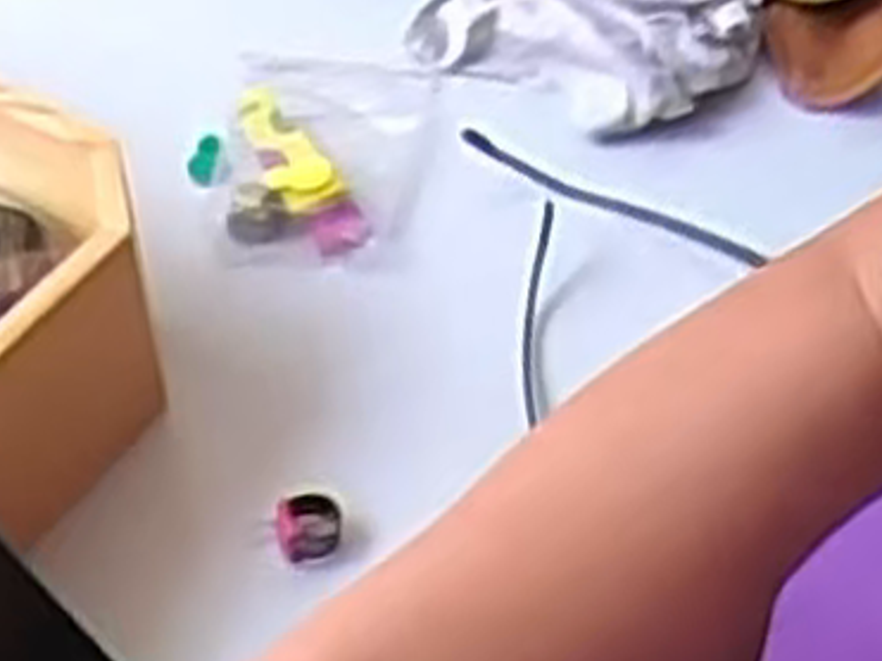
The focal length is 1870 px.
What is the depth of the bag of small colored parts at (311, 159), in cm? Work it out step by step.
Edges: (188, 155), (427, 155)
Physical size ≈ 9.3 cm
Size in the image = 427 - 188 = 239 px
Distance = focal length * physical size / size in the image = 1870 * 9.3 / 239 = 72.8 cm
